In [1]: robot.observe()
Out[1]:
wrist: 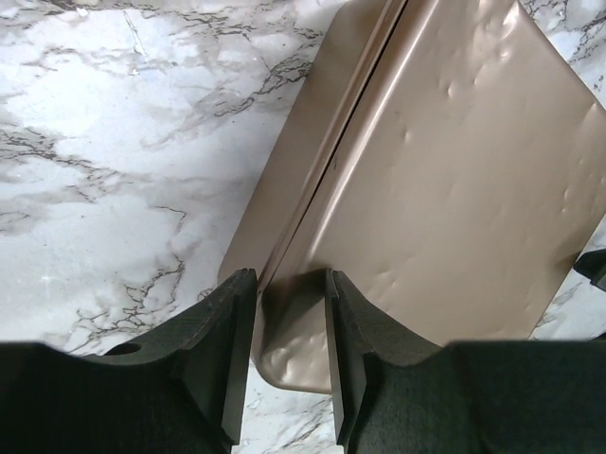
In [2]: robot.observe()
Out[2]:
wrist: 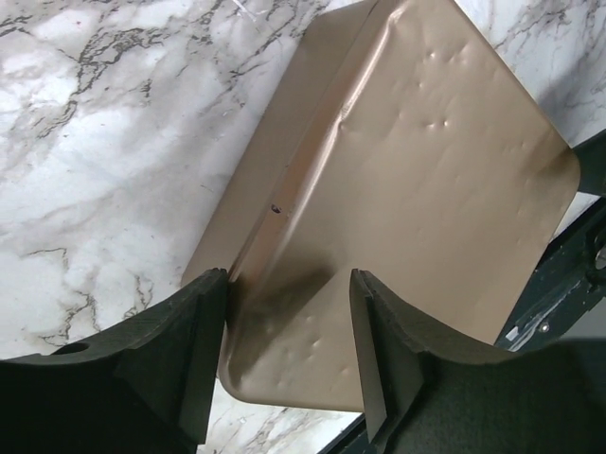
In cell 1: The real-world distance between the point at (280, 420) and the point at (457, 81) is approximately 0.232 m.
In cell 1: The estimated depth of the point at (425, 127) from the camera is 0.145 m.
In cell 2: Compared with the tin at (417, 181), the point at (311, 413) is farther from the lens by 0.125 m.
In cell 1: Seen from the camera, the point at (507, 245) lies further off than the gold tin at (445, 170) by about 0.031 m.
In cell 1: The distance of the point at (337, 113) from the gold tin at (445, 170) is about 0.052 m.
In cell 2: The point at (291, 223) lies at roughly 0.140 m from the camera.
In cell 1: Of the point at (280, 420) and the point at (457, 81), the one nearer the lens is the point at (457, 81).
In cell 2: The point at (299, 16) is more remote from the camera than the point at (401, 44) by 0.045 m.
